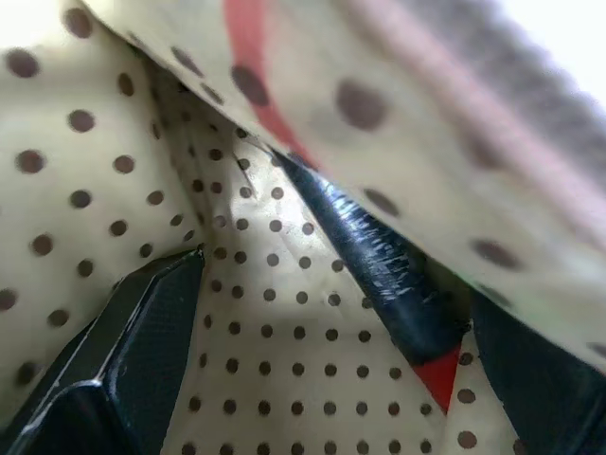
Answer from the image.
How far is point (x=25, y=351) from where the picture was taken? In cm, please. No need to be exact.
Approx. 6 cm.
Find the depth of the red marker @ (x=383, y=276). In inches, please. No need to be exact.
Approx. 3 in.
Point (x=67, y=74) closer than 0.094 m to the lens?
Yes.
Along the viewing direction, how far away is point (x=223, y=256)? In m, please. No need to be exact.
Approx. 0.10 m.
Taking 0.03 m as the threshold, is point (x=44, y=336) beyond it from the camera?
Yes.
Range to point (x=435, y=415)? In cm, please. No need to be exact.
Approx. 9 cm.
